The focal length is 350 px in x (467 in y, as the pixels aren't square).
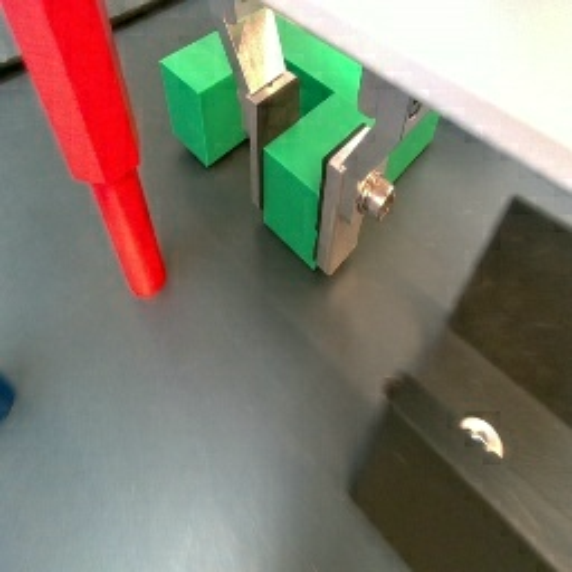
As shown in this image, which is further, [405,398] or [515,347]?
[515,347]

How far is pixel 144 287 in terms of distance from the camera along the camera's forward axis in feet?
0.45

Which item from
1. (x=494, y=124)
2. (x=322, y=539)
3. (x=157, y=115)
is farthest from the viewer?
(x=157, y=115)

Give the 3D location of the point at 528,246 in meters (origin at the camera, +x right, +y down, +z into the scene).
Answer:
(0.080, -0.010, 0.112)

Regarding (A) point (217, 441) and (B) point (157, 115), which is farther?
(B) point (157, 115)

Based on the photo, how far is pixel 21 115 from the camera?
0.672 ft

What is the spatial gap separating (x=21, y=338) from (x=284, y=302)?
0.10 meters

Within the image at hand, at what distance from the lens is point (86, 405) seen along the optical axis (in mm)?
118

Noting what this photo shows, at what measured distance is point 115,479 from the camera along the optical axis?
107 millimetres

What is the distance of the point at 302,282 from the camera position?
144 millimetres

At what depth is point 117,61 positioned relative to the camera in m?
0.10

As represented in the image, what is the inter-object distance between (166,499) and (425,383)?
0.09 meters

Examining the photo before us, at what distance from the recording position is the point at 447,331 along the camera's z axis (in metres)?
0.12

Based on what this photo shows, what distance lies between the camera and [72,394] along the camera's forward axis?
0.12m

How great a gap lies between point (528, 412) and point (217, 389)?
101 millimetres

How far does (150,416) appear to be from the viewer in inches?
4.59

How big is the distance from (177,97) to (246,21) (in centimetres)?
5.5

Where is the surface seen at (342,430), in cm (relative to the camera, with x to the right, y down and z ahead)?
(2.1, 3.5, 11.5)

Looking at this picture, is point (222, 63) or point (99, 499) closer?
point (99, 499)

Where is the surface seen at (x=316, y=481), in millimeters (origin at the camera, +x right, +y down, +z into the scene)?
(11, 44, 107)

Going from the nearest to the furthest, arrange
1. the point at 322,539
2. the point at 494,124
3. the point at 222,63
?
the point at 494,124
the point at 322,539
the point at 222,63

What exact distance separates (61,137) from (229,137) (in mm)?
94
